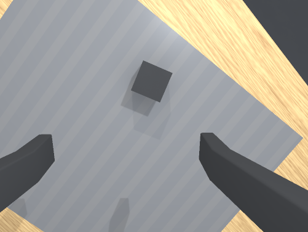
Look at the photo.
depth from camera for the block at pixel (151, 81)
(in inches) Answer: 9.9 inches.
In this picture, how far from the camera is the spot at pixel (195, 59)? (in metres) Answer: 0.286 metres.
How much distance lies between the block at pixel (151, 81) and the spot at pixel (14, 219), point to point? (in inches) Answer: 10.6 inches.
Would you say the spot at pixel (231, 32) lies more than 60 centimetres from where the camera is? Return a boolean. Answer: False
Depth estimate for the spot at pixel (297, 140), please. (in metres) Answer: 0.315 metres.
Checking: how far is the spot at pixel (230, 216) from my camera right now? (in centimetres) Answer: 32.7 centimetres.
